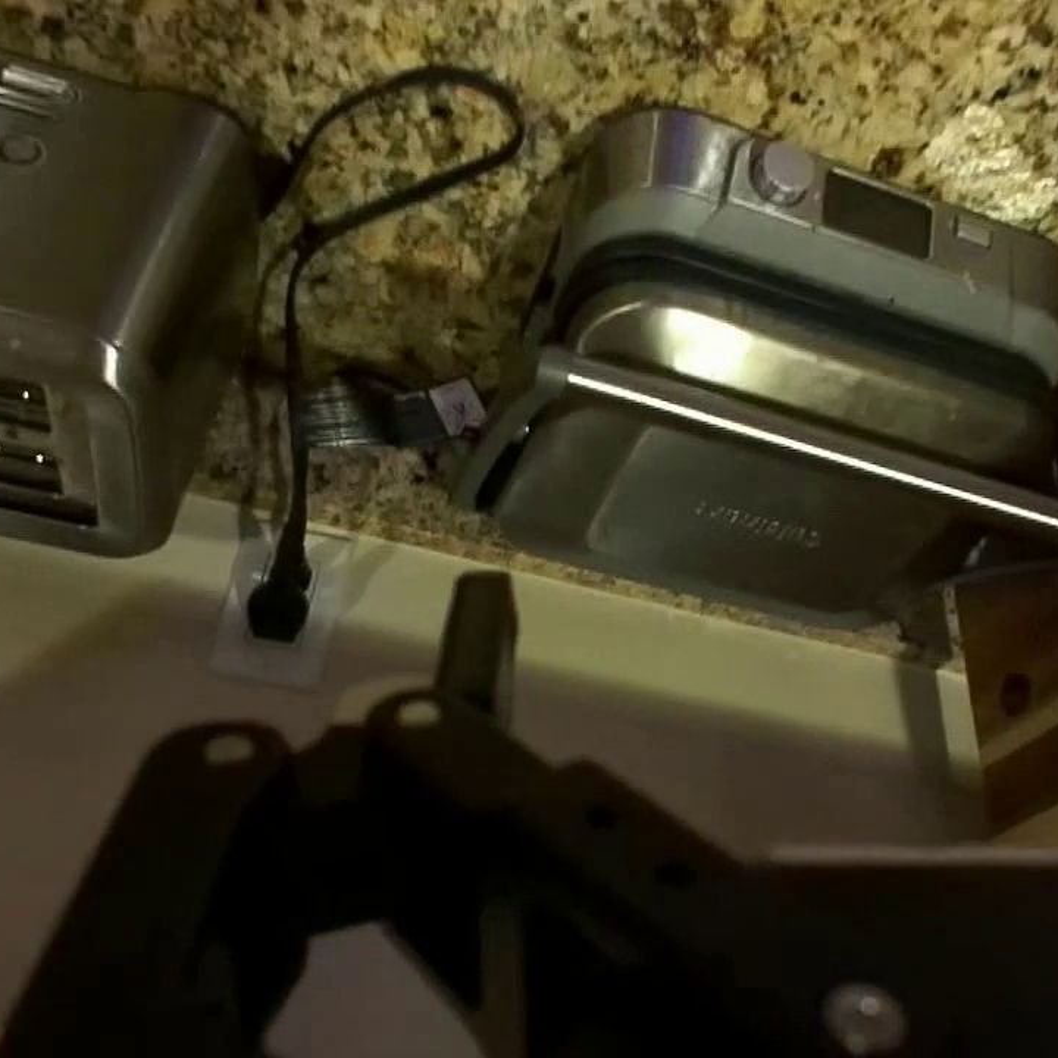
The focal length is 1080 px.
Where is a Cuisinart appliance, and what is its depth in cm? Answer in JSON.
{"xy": [766, 443], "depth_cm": 49.5}
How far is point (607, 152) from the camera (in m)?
0.573
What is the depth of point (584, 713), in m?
0.735
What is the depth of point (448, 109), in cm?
58.7
